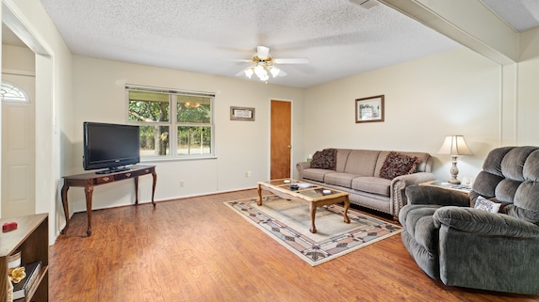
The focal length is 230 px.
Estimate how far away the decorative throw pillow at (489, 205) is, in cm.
206.8
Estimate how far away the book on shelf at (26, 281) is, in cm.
120.7
